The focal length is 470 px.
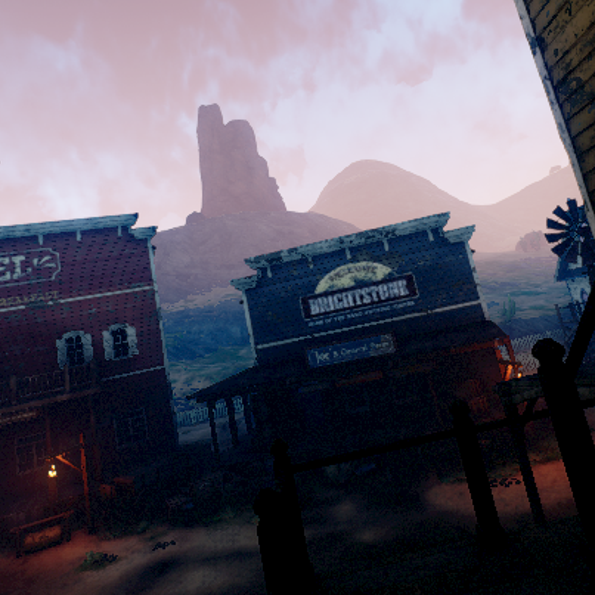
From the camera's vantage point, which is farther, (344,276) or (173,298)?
(173,298)

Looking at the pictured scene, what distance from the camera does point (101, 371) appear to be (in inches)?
920

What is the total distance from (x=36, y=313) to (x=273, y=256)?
11.6 metres

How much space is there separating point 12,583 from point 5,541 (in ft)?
13.1

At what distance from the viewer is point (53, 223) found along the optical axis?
2306cm

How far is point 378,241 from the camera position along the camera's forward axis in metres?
20.4

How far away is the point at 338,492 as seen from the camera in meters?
16.8

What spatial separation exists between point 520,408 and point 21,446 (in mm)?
20807

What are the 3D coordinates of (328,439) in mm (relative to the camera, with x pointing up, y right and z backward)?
(-5438, 1254, -19755)

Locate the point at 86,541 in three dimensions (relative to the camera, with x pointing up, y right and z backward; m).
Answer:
(-8.07, -7.14, -17.59)

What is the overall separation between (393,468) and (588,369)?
10462 millimetres

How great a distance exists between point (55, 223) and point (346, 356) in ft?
51.2

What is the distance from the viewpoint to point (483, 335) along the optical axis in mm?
17728

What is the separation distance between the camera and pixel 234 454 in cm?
2087

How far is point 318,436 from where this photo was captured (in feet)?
67.9

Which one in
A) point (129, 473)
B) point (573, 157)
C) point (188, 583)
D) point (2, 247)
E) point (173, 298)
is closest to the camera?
point (573, 157)

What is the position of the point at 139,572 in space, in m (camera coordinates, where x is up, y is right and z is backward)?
(-7.27, -4.26, -14.13)

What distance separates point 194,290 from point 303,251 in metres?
58.3

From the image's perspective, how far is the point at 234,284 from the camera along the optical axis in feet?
69.8

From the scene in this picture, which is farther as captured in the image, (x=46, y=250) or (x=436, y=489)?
(x=46, y=250)

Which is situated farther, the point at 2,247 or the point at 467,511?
the point at 2,247

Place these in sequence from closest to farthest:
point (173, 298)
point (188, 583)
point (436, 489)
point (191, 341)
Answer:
point (188, 583), point (436, 489), point (191, 341), point (173, 298)

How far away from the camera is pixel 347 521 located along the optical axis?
46.9 ft
